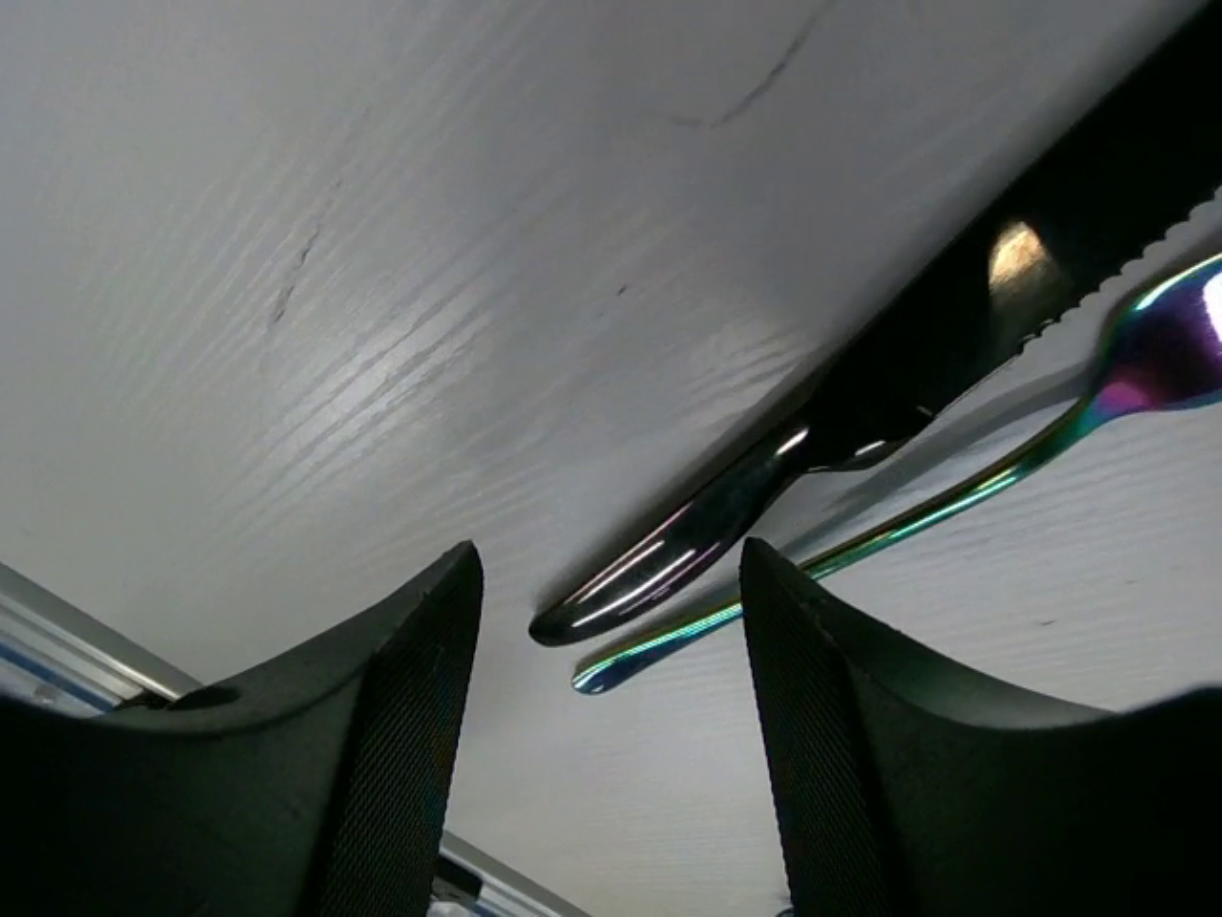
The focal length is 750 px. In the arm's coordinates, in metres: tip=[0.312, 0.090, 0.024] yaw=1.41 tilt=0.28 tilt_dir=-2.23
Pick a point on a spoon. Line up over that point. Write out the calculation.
Spoon: at (1159, 342)
Spot straight below the gripper: (622, 512)
Offset right in the image ≈ 0.077 m
Offset up in the image ≈ 0.058 m
Image right, in the arm's axes = (cos(yaw), sin(yaw)) = (cos(1.41), sin(1.41)) = (0.160, 0.987)
Image up, in the arm's axes = (-sin(yaw), cos(yaw)) = (-0.987, 0.160)
Move = offset right × image right + offset up × image up = 0.077 × (0.160, 0.987) + 0.058 × (-0.987, 0.160) = (-0.045, 0.085) m
Goal = tip + move = (0.312, 0.090) + (-0.045, 0.085) = (0.267, 0.175) m
Length of the move = √((-0.045)² + 0.085²) = 0.096 m
Already lined up (within 0.02 m)? 0.096 ≥ 0.02, so no
